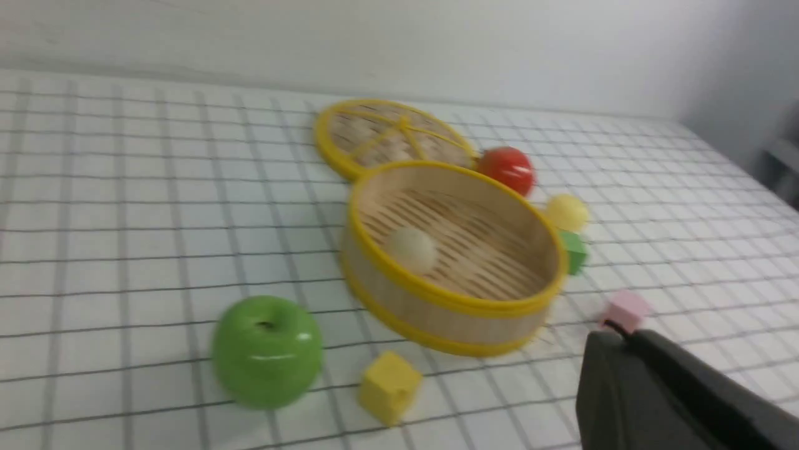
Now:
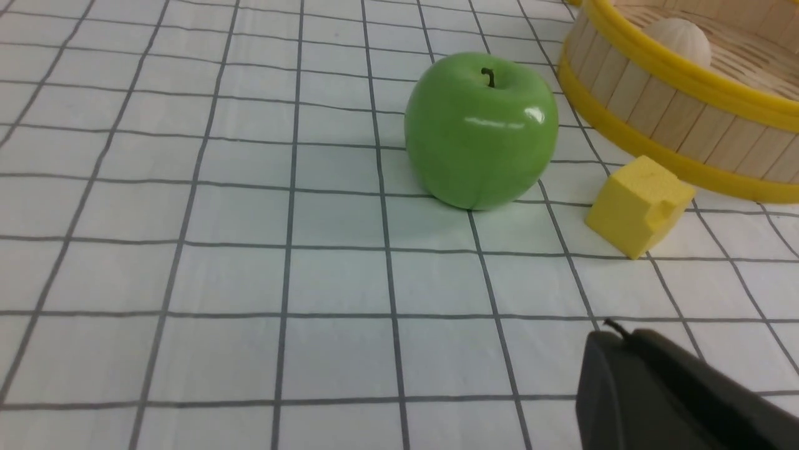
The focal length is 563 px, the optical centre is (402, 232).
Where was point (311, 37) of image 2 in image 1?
[135, 253]
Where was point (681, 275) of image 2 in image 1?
[424, 435]
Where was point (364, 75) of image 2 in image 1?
[180, 287]
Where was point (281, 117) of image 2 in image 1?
[113, 344]
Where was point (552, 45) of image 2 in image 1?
[336, 230]
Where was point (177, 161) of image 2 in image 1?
[28, 405]
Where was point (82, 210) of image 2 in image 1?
out of view
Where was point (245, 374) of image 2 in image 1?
out of view
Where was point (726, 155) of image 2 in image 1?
[450, 330]
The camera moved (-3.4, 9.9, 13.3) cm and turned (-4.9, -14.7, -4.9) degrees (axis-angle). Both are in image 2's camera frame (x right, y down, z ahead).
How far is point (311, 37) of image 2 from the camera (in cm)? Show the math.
In image 1: (135, 253)
Lens distortion: small
With the camera's turn undone = (135, 253) rotated by (4.9, 14.7, 4.9) degrees = (297, 190)
Parallax in y = 190 - 37 = 153 px
Pixels from centre = 190 - 232 = -42 px
Depth = (focal length * move down - pixels from centre * move ahead) / parallax = (563 * 9.9 - (-42) * 13.3) / 153 = (5573.7 - (-558.6)) / 153 = 6132.3 / 153 = 40.1 cm
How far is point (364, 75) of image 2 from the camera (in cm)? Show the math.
In image 1: (180, 287)
Lens distortion: small
With the camera's turn undone = (180, 287) rotated by (4.9, 14.7, 4.9) degrees = (333, 225)
Parallax in y = 225 - 75 = 150 px
Pixels from centre = 225 - 232 = -7 px
Depth = (focal length * move down - pixels from centre * move ahead) / parallax = (563 * 9.9 - (-7) * 13.3) / 150 = (5573.7 - (-93.1)) / 150 = 5666.8 / 150 = 37.8 cm
